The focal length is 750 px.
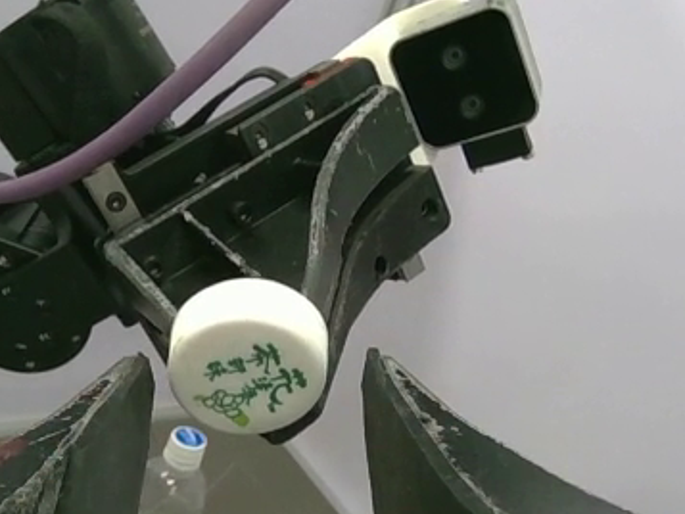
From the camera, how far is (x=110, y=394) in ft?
0.373

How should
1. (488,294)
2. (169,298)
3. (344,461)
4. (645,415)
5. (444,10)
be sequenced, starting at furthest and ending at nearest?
(344,461)
(488,294)
(645,415)
(444,10)
(169,298)

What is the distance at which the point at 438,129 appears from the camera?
0.885 feet

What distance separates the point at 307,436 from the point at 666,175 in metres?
0.564

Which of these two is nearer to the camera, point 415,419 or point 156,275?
point 415,419

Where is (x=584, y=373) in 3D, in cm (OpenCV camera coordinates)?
(23.6, 11.4, 75.9)

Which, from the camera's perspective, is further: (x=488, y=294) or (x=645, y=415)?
(x=488, y=294)

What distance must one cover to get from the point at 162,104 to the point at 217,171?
2.7 centimetres

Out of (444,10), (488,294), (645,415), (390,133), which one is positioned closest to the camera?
(390,133)

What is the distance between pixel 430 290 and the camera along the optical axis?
89.7cm

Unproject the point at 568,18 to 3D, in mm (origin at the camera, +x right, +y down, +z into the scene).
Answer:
(227, -241, 783)

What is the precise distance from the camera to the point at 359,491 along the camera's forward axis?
951 millimetres

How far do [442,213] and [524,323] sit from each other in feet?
1.930

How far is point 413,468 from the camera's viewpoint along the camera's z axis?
0.327ft

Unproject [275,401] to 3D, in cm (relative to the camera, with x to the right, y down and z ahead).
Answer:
(-1.3, 2.7, 14.2)

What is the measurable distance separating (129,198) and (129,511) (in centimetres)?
11.7

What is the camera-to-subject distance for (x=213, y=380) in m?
0.140

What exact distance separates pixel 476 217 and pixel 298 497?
40.6 cm

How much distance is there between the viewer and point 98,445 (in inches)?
3.86

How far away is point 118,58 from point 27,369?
0.428 feet

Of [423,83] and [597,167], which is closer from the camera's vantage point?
[423,83]

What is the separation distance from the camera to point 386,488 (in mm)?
121

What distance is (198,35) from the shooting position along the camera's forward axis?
0.797m
